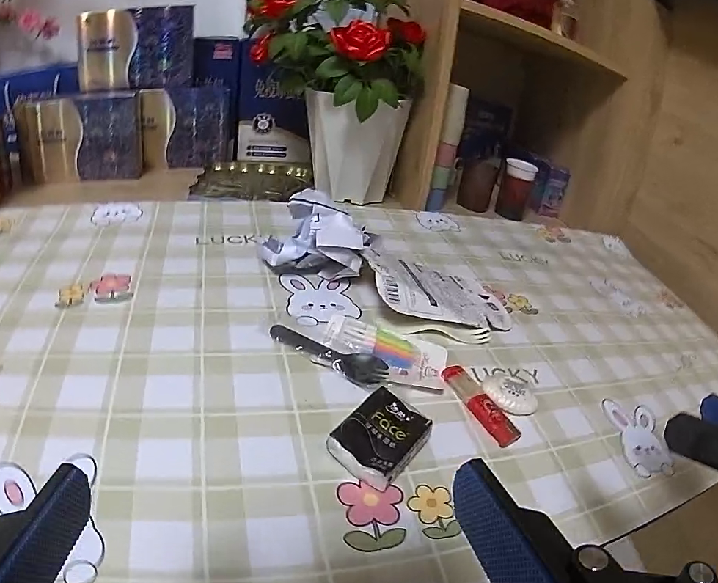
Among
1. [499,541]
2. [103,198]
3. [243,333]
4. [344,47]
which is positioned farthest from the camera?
[103,198]

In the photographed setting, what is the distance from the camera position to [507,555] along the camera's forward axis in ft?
0.26

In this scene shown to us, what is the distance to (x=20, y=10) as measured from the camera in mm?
630

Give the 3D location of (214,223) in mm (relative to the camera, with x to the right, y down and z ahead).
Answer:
(-179, -88, 544)

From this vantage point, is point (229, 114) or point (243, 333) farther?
point (229, 114)

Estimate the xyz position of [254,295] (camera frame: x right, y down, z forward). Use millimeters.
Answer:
(-99, 3, 420)

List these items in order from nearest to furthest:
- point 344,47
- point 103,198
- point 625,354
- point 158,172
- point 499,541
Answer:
point 499,541 → point 625,354 → point 344,47 → point 103,198 → point 158,172

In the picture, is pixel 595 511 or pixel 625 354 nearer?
pixel 595 511

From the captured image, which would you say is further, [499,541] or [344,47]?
[344,47]

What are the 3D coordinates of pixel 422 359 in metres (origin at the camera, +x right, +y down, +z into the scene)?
(0.055, 0.056, 0.376)

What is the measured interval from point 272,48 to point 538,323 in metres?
0.50

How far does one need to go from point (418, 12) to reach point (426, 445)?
0.69 m

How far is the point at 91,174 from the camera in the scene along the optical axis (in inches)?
27.67

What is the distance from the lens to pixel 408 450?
0.28 m

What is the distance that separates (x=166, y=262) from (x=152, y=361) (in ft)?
0.54

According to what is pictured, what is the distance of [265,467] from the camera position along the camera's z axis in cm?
26.0

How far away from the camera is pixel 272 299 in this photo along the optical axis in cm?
42.0

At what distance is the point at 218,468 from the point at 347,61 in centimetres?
55.7

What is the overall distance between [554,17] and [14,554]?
39.66 inches

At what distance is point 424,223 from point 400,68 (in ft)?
0.78

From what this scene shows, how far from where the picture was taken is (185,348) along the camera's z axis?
0.34 m

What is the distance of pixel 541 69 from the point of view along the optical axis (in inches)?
37.40

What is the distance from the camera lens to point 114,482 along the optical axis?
0.724ft
